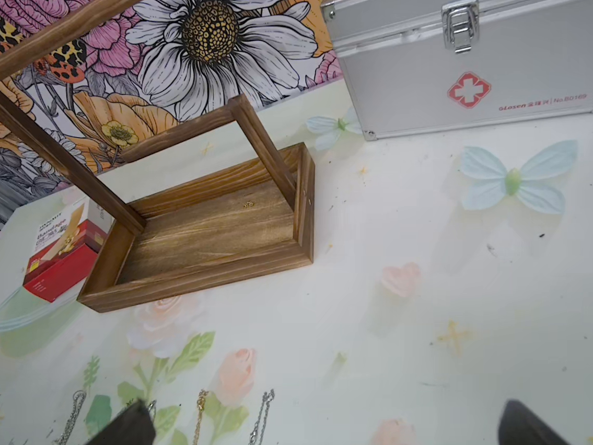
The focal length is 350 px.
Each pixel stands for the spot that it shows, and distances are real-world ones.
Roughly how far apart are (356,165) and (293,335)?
7.95 inches

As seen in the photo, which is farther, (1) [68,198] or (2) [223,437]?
(1) [68,198]

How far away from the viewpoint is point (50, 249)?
0.537 m

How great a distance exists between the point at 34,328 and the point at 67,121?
0.387 meters

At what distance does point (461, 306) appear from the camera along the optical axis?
10.92 inches

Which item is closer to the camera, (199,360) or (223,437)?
(223,437)

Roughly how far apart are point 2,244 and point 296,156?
0.624m

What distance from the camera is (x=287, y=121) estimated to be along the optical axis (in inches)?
21.52

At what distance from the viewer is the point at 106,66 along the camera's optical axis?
62.6 cm

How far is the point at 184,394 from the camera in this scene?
347 mm

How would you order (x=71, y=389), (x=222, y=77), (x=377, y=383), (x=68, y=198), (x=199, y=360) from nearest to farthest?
(x=377, y=383), (x=199, y=360), (x=71, y=389), (x=222, y=77), (x=68, y=198)

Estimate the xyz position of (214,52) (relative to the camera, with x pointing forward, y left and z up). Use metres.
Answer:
(0.596, 0.134, 0.265)

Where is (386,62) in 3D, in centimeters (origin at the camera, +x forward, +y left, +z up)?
(36.0, -9.5, 15.7)

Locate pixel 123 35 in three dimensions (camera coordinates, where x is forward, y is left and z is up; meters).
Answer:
(0.585, 0.276, 0.281)

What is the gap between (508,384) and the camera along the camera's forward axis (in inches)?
9.25

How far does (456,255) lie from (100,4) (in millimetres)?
379

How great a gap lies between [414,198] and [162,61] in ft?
1.610

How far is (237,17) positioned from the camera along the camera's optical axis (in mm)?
553

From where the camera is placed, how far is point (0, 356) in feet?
1.667

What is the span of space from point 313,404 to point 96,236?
16.45 inches

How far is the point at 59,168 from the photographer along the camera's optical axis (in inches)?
17.85

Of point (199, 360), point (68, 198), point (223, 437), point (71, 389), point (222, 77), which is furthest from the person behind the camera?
point (68, 198)
